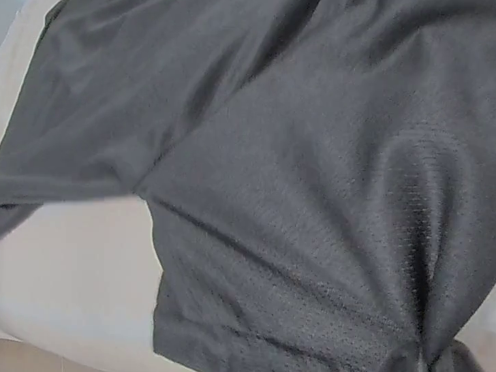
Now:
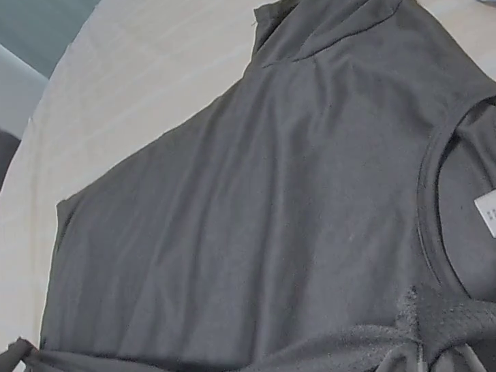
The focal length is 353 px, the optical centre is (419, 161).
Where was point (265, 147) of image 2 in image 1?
out of view
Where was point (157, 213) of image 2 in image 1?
out of view
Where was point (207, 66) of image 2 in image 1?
out of view
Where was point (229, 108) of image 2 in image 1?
out of view
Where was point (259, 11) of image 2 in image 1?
out of view
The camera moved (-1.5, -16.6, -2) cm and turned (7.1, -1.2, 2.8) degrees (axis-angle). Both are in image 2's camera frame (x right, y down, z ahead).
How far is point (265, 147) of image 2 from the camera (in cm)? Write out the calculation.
In image 1: out of view, so can't triangulate
Depth ≈ 27.2 cm
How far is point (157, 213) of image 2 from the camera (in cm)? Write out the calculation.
In image 1: out of view, so can't triangulate
Depth ≈ 28.7 cm
